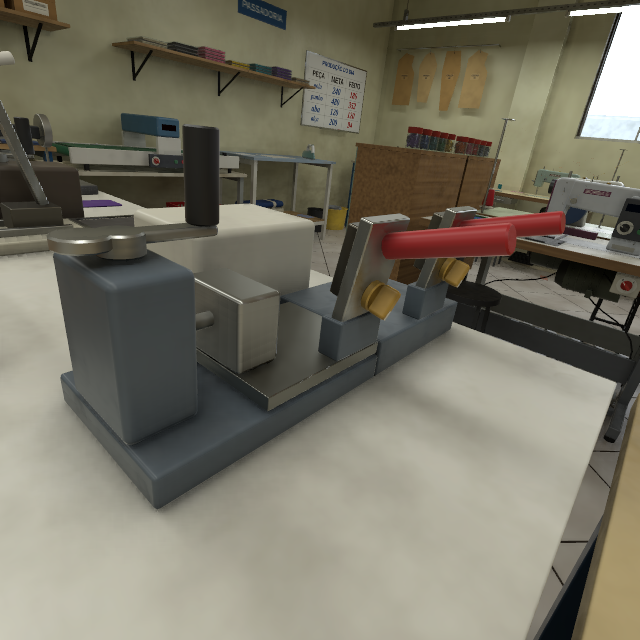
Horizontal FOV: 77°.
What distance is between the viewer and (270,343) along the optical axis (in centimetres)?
30.8

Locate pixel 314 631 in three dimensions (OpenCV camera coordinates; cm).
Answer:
(-0.3, 14.3, 18.4)

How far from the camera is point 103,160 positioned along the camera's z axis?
2658mm

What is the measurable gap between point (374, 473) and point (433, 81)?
5.766 metres

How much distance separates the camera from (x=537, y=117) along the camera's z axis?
14.011 ft

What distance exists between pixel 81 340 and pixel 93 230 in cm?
6.8

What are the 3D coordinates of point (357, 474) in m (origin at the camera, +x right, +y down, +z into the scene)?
(0.026, 0.106, 0.274)

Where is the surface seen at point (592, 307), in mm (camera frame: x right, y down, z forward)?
(2343, -107, 3440)

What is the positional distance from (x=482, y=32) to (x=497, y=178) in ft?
5.260

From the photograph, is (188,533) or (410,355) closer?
(188,533)

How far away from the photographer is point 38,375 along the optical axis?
0.337 m

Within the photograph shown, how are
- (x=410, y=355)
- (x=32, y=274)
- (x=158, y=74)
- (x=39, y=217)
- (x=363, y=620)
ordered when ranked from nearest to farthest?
(x=363, y=620) < (x=410, y=355) < (x=32, y=274) < (x=39, y=217) < (x=158, y=74)

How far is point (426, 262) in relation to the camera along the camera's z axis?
40.9 centimetres

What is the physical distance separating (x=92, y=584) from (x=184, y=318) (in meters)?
0.138

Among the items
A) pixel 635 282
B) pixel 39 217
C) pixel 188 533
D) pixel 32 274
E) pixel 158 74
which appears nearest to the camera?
pixel 188 533

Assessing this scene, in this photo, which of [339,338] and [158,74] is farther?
[158,74]

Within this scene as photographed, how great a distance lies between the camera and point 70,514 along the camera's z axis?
224 millimetres

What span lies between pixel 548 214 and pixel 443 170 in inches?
80.07

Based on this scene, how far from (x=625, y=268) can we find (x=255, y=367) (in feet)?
5.691

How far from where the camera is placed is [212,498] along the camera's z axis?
0.799 feet

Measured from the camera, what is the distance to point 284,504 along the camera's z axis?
245mm

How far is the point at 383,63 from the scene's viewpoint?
5288mm

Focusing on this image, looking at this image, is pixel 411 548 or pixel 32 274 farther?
pixel 32 274
